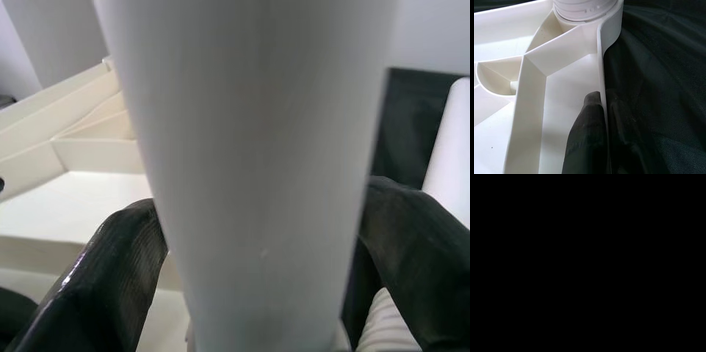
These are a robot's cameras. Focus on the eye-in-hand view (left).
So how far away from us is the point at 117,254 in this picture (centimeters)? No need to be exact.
6 cm
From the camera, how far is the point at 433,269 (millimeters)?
62 mm
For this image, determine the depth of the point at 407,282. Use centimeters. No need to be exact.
7 cm
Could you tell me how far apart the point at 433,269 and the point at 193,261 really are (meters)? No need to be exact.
0.05 m
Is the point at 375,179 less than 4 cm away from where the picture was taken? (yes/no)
No
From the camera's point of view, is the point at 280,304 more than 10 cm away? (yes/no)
No
